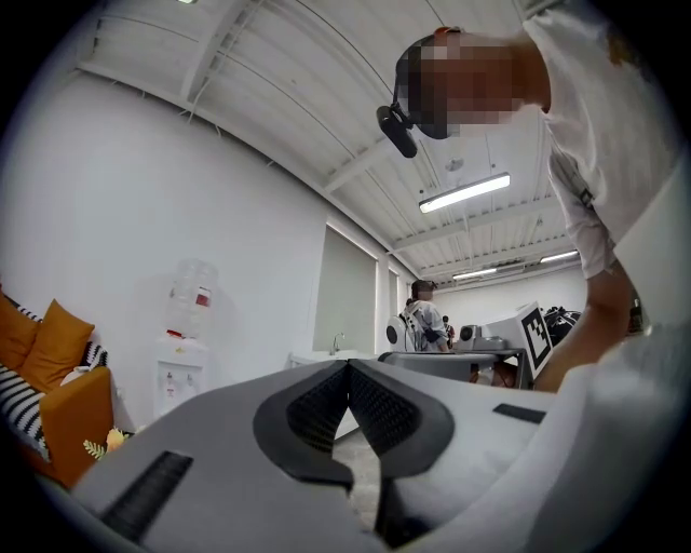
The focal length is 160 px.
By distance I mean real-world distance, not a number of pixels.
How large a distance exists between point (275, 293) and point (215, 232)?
0.756m

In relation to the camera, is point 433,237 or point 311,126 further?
point 433,237

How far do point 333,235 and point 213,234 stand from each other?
1.632 metres

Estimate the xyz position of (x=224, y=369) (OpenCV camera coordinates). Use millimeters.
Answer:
(-923, 711, 959)

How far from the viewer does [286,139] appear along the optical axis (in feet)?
4.950

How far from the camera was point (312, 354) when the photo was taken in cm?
149.6

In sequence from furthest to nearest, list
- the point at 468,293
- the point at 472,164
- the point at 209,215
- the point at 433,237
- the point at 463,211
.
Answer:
the point at 468,293 > the point at 433,237 > the point at 463,211 > the point at 472,164 > the point at 209,215

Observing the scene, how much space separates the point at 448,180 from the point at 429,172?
34.1cm

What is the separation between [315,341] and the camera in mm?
1774

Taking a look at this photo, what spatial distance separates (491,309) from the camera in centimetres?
384.5

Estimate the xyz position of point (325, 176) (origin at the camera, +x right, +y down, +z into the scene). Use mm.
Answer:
(-285, -1366, 2025)

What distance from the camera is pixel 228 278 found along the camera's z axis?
1.155 meters

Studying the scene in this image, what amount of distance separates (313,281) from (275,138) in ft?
5.801

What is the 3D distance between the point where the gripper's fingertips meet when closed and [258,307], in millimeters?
1439

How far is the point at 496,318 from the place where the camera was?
367.6 cm

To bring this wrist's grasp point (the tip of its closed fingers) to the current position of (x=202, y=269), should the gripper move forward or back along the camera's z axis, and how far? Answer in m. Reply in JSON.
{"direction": "forward", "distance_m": 0.703}

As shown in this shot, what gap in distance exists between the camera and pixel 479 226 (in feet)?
7.493

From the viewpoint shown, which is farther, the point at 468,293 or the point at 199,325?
the point at 468,293

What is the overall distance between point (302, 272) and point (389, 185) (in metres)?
1.681

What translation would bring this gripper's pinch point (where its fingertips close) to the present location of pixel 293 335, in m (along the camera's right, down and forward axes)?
(-0.529, 0.530, 1.393)

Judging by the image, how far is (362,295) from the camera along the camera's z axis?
2714 mm

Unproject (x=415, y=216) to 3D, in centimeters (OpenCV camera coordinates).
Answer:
(119.5, -103.5, 261.7)

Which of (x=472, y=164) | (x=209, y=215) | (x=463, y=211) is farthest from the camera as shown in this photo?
(x=463, y=211)

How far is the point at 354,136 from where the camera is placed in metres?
1.483

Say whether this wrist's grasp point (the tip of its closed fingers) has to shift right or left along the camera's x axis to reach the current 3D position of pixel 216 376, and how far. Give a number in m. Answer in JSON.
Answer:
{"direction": "left", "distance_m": 0.969}

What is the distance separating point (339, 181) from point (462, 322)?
16.748ft

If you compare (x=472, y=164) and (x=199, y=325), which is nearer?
(x=199, y=325)
